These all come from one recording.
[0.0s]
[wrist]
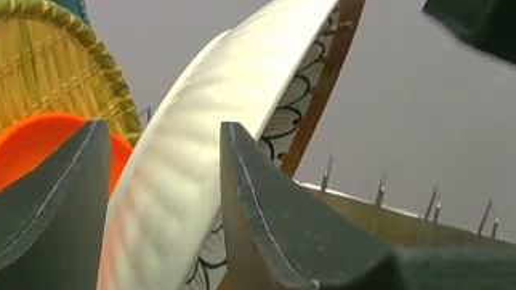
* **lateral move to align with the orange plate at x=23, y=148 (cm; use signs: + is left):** 6.8
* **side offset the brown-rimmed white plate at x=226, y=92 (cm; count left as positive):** -1.6
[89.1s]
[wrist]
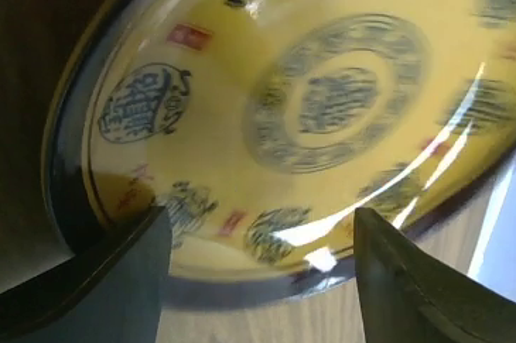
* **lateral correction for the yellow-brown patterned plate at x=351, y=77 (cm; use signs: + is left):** -2.4
